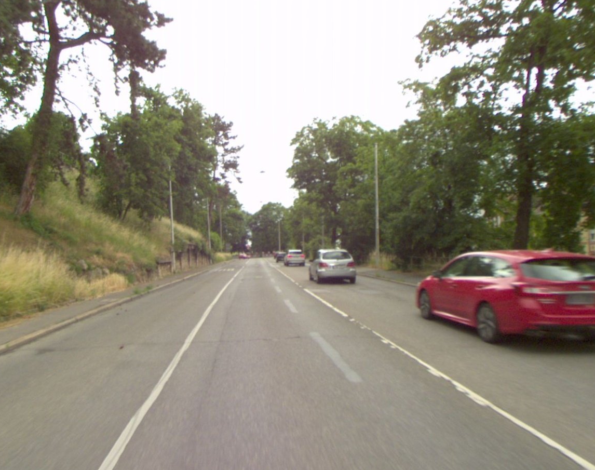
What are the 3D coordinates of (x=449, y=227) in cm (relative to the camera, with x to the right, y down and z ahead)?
(738, -33, 2447)

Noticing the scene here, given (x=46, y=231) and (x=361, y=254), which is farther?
(x=361, y=254)

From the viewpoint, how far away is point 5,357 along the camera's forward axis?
775 cm

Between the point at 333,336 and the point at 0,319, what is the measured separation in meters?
7.47

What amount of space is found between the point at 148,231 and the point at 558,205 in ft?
81.6

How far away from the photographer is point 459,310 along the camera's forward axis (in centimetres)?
863

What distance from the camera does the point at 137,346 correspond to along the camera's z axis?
8356 mm

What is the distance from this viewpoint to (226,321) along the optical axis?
1108 centimetres

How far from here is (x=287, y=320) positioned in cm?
1117

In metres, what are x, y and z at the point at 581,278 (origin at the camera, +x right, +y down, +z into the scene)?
(3.51, 0.56, 6.35)

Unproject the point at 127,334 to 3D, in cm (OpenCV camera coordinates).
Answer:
(-369, 214, 976)

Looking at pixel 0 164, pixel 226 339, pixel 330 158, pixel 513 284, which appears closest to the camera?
pixel 513 284

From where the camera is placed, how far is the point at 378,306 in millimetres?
13943

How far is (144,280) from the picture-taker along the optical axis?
24.0 metres

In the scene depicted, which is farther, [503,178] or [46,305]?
[503,178]

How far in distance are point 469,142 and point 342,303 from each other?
31.7ft

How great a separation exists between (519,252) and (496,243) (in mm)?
5350

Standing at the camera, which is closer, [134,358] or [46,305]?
[134,358]

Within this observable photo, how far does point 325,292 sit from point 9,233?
13.1m

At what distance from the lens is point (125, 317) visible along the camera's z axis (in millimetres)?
12554

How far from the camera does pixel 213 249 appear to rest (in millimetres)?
60183

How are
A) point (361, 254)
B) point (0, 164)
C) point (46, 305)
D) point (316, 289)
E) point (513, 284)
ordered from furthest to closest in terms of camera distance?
point (361, 254)
point (0, 164)
point (316, 289)
point (46, 305)
point (513, 284)

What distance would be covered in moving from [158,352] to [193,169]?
34.2m
